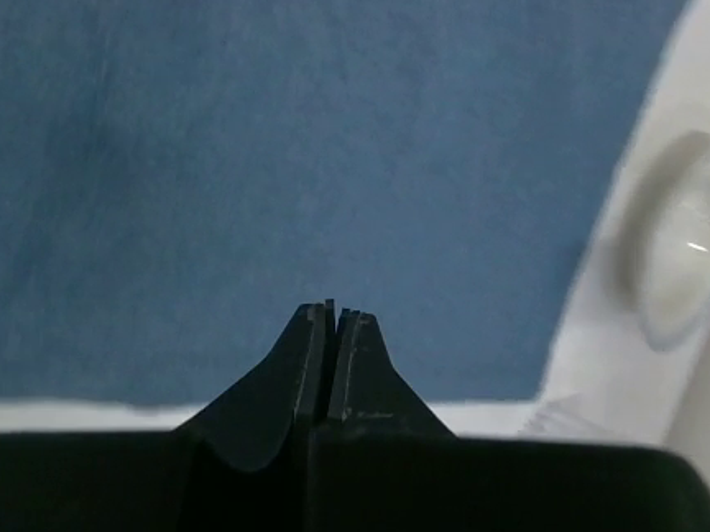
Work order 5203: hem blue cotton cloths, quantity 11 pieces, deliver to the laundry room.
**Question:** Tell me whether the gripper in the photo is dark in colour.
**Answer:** Yes, the gripper is dark in colour.

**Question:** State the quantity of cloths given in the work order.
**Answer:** The work order gives a quantity of 11 pieces.

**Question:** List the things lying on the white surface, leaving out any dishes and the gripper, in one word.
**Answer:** Cloth

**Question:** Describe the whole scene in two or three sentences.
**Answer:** A flat blue cloth covers most of a white surface. A rounded, shiny, whitish object is partly visible at the right edge. The dark jaws of a gripper point into the view from the bottom.

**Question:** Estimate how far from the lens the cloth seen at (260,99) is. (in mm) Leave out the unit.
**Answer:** 285

